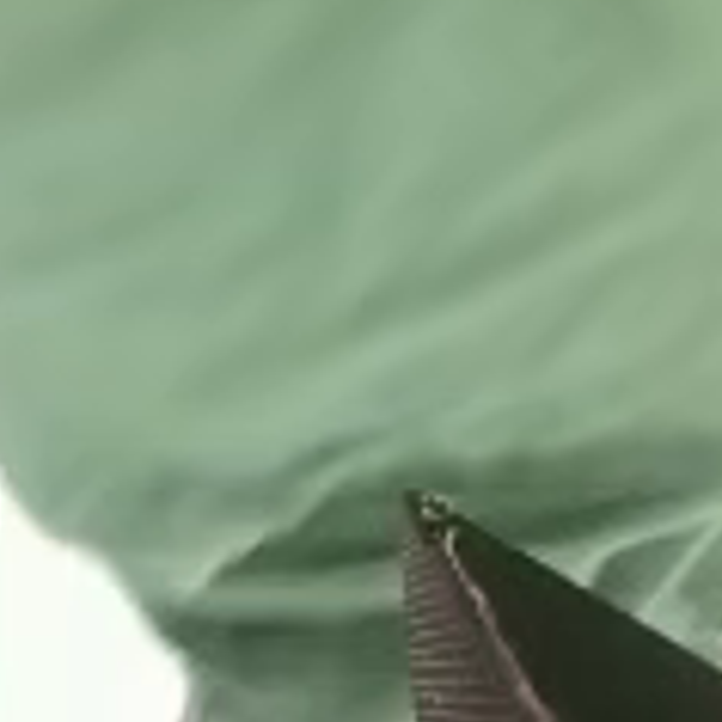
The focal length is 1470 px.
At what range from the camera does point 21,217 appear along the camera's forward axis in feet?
0.763

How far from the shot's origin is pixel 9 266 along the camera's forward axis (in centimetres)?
23.9

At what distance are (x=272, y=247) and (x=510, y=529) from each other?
10.8cm

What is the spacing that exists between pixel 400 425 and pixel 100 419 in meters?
0.069

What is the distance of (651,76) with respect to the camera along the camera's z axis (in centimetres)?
27.4

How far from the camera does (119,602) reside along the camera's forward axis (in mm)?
309

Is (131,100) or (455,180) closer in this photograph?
(131,100)

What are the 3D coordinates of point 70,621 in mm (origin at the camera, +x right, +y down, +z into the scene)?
(-61, 55, 306)

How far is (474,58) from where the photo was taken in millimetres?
252

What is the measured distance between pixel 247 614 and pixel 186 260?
0.321 ft

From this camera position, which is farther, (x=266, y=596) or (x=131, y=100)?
(x=266, y=596)

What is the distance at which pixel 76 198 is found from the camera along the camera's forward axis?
0.235 meters

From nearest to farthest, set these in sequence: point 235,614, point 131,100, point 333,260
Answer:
point 131,100, point 333,260, point 235,614

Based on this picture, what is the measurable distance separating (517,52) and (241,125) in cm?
5.1

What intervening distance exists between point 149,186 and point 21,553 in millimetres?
87

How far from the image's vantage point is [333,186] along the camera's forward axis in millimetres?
257

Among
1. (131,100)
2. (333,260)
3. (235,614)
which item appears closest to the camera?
(131,100)

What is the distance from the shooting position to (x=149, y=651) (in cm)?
32.5

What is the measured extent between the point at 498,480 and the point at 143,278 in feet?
0.369

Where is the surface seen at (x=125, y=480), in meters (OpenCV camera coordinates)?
(-0.046, 0.023, 0.284)

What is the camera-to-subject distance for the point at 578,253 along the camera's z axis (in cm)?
29.8

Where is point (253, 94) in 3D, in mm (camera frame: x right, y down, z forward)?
(-17, -43, 237)
